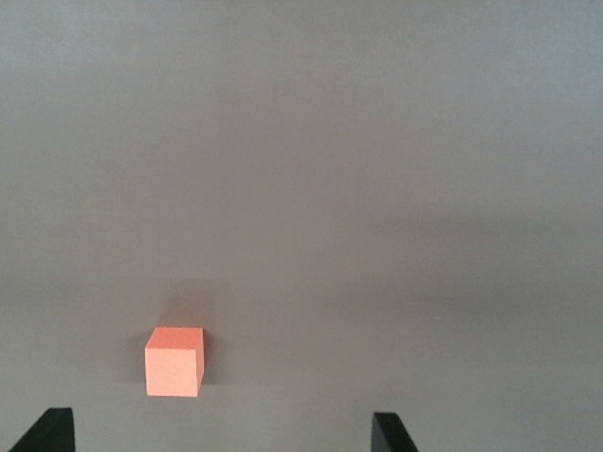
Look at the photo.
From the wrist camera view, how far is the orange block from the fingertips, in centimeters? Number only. 43.9
